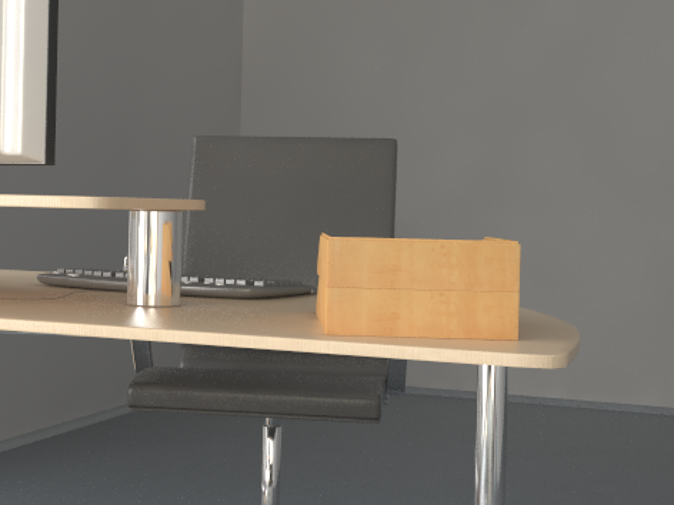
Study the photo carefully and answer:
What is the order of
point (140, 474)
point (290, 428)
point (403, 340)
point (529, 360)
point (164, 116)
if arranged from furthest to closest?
point (164, 116), point (290, 428), point (140, 474), point (403, 340), point (529, 360)

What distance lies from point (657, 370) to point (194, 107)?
240cm

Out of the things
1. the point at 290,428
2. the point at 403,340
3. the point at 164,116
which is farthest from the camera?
the point at 164,116

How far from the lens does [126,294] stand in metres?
2.04

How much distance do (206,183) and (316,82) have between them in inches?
133

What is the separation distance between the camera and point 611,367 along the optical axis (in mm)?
5871

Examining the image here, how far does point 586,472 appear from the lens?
4.43m

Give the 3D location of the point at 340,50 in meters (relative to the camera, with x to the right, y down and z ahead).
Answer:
(0.02, -0.99, 6.22)

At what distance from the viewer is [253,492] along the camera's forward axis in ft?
12.8

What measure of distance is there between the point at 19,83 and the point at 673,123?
176 inches

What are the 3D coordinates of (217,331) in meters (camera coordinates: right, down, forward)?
(-0.14, 0.09, 1.51)

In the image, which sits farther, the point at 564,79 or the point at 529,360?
the point at 564,79

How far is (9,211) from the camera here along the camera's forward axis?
438 cm

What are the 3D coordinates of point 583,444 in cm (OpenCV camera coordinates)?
(93, 73, 496)

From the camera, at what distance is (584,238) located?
232 inches

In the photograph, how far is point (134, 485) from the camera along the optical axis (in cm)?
392

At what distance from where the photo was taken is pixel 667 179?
5.78 meters

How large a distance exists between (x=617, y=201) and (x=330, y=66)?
1511 millimetres

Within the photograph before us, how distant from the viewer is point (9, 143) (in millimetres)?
1750

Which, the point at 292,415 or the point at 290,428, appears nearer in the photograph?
the point at 292,415

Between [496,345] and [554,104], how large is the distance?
461cm

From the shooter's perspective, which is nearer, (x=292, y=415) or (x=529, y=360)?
(x=529, y=360)

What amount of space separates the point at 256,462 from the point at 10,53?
2797mm
